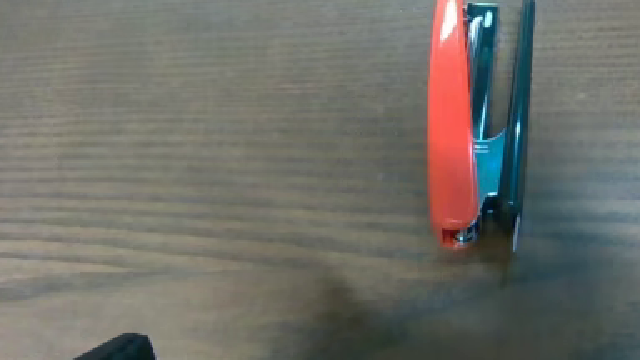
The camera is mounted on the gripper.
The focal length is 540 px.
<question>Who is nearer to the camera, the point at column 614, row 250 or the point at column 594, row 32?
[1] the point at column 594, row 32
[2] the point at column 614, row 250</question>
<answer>[2] the point at column 614, row 250</answer>
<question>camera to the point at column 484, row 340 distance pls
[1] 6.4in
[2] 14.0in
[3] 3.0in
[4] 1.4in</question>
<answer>[1] 6.4in</answer>
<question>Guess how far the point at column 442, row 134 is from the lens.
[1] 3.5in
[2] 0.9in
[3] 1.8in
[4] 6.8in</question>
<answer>[4] 6.8in</answer>
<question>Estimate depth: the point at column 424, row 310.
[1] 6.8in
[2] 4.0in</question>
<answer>[1] 6.8in</answer>
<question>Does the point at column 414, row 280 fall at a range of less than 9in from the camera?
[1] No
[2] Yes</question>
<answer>[2] Yes</answer>
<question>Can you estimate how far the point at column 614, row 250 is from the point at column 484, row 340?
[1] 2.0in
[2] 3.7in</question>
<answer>[1] 2.0in</answer>
